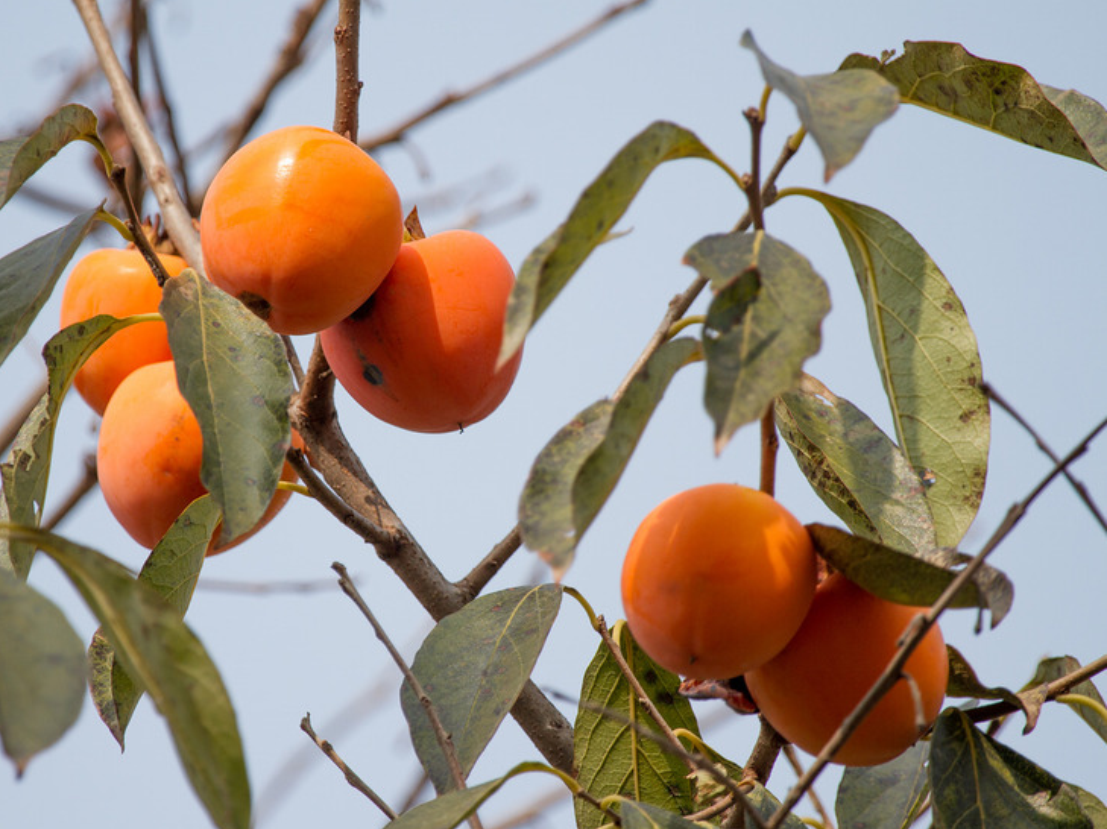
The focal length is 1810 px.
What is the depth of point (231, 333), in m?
0.64
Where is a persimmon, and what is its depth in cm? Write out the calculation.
Pixel: (299, 228)
Endpoints: (268, 324), (334, 134)
Apparent span = sqrt((334 - 268)^2 + (324 - 134)^2) = 201 px
Physical span ≈ 7.4 cm
Distance from the camera = focal length * physical span / apparent span = 1810 * 7.4 / 201 = 66.6 cm
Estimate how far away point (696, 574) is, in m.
0.56
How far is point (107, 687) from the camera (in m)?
0.69
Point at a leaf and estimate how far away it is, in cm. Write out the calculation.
Pixel: (922, 362)
Endpoints: (867, 207), (968, 526)
Apparent span = sqrt((968 - 867)^2 + (526 - 207)^2) = 335 px
Physical span ≈ 11.6 cm
Distance from the camera = focal length * physical span / apparent span = 1810 * 11.6 / 335 = 62.7 cm
